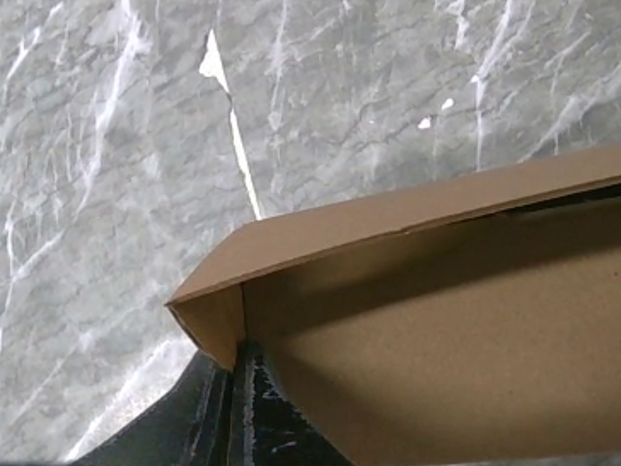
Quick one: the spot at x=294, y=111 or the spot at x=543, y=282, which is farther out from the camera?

The spot at x=294, y=111

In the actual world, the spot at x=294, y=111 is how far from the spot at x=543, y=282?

0.146 m

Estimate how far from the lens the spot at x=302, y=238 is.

0.133 m

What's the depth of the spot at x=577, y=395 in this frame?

0.135 m

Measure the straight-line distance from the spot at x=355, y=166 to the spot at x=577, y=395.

0.134 m

